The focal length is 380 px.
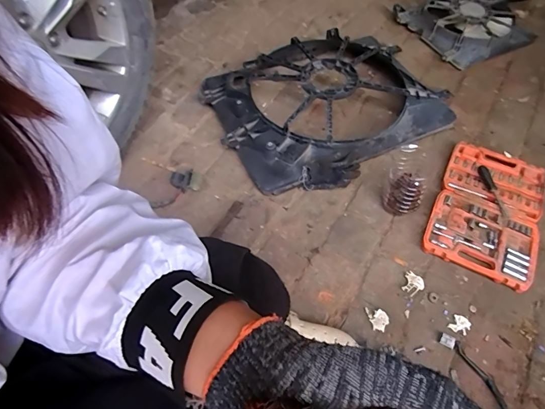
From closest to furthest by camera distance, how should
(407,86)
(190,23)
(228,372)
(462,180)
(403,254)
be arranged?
(228,372) < (403,254) < (462,180) < (407,86) < (190,23)

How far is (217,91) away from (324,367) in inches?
42.40

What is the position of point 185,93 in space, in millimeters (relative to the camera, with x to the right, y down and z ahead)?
(-270, -349, 1217)

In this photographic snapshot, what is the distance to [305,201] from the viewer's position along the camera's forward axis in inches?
37.82

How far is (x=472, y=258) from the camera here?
2.697 ft

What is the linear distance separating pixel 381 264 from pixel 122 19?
821mm

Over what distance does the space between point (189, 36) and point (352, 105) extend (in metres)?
0.678

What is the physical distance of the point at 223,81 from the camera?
1169 millimetres

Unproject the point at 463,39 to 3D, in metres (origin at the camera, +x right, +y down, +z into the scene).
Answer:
(0.664, -0.572, 1.256)

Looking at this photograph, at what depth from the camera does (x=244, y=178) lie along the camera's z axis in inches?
39.82

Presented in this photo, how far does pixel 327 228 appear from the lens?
0.917 m

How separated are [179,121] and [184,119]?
0.61 inches

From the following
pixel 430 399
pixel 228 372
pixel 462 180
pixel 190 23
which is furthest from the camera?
pixel 190 23

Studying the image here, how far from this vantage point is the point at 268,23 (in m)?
1.433

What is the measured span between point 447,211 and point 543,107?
59.1 centimetres

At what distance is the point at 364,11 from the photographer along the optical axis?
59.11 inches

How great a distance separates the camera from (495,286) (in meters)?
0.808

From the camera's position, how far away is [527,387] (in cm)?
68.5

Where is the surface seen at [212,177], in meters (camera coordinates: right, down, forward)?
(-0.157, -0.072, 1.025)

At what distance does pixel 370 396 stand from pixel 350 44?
1237mm

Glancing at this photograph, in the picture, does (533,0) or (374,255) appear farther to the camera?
(533,0)

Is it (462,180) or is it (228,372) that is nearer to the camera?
(228,372)
